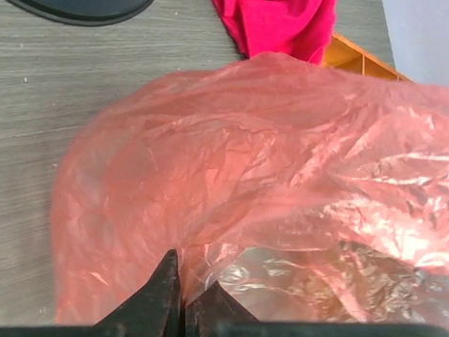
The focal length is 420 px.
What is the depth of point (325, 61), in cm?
55.0
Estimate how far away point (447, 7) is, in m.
0.618
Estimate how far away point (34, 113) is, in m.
0.329
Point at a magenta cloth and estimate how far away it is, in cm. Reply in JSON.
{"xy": [276, 9], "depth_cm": 46.1}
